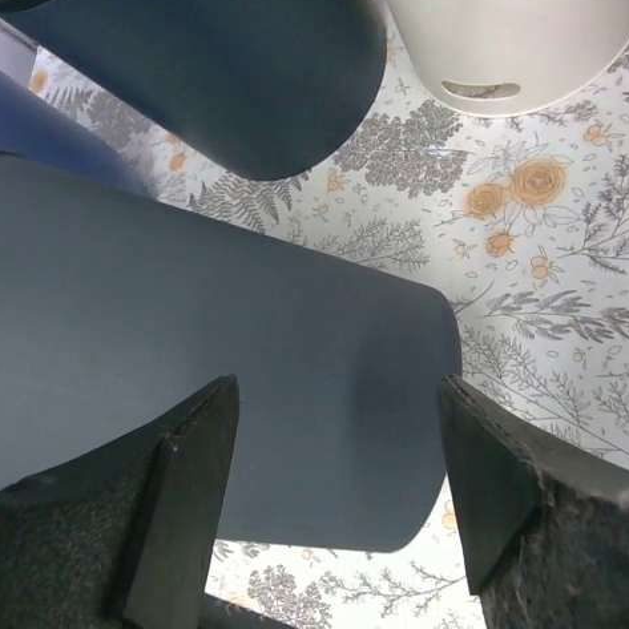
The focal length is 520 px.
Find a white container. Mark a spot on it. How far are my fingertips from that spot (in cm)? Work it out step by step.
Where the fingertips would meet: pixel (337, 381), depth ≈ 14.9 cm
White container: pixel (496, 53), depth ≈ 36.0 cm
Ahead = object depth - fingertip depth = 36.0 - 14.9 = 21.1 cm
Right of the fingertips ≈ 11.0 cm
Down from the fingertips ≈ -20.1 cm
Straight-line distance = √(ahead² + right² + down²) = √(21.1² + 11.0² + (-20.1)²) = 31.1 cm
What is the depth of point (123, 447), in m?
0.09
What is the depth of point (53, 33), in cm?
32.1
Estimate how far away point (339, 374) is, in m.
0.24
